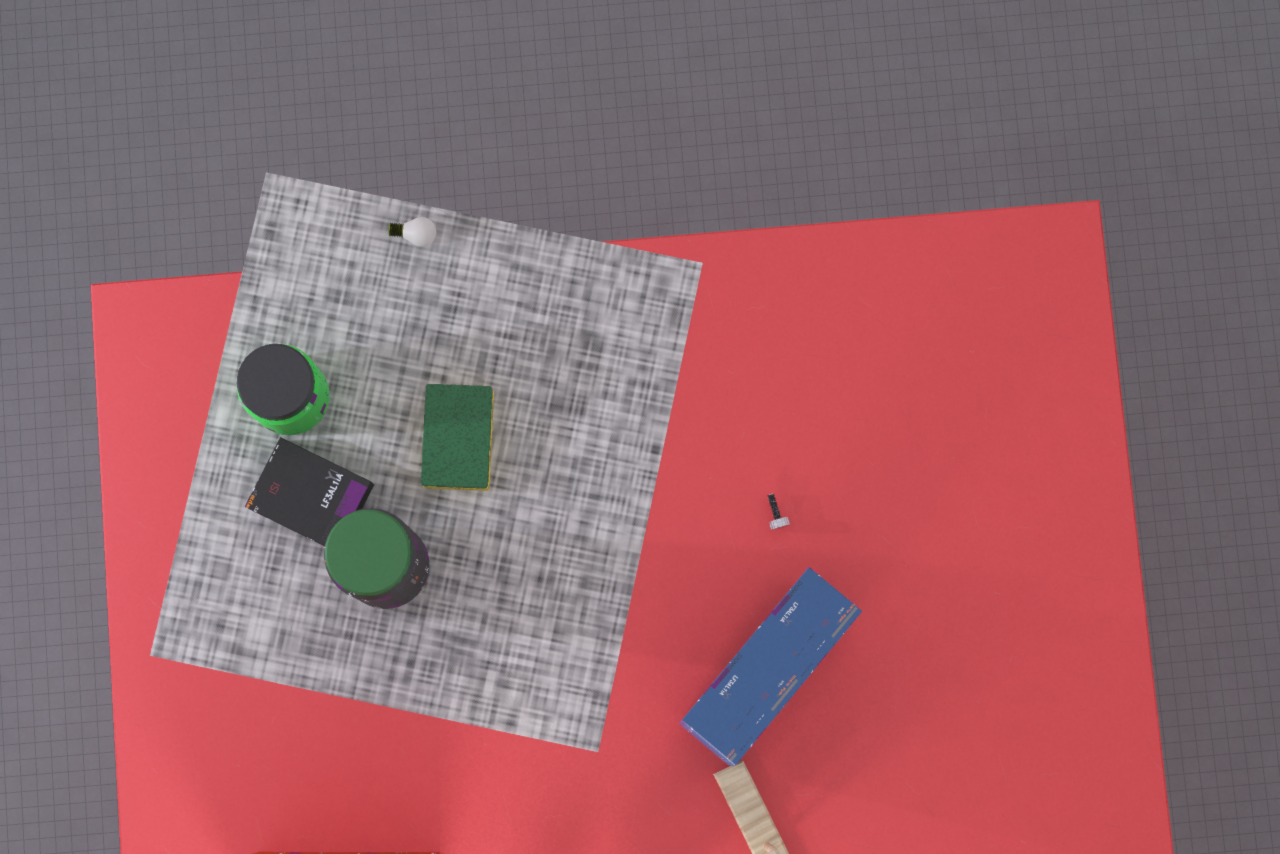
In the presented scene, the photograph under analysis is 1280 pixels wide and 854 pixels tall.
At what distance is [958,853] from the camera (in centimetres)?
217.6

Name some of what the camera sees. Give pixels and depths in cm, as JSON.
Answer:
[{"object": "bulb", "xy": [415, 231], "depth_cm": 223.2}, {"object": "sponge", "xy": [457, 437], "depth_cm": 220.5}]

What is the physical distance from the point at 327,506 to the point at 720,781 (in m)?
0.445

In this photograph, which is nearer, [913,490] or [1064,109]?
[913,490]

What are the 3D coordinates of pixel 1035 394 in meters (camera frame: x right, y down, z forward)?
(0.375, -0.031, 2.234)

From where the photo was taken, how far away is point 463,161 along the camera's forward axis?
3089mm

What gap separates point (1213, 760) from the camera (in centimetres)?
297.6

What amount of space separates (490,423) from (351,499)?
0.483ft

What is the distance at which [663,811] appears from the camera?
2183mm

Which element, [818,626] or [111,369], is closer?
[818,626]

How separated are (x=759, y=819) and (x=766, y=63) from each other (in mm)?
1258

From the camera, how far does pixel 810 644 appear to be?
6.578 feet

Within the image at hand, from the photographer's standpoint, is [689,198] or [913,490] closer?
[913,490]

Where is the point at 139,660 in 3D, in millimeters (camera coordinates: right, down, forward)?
(-468, 218, 2205)

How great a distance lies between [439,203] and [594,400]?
0.913 m

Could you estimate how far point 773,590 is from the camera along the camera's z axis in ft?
7.252

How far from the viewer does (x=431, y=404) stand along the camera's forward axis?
2.209m

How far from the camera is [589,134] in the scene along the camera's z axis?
121.78 inches
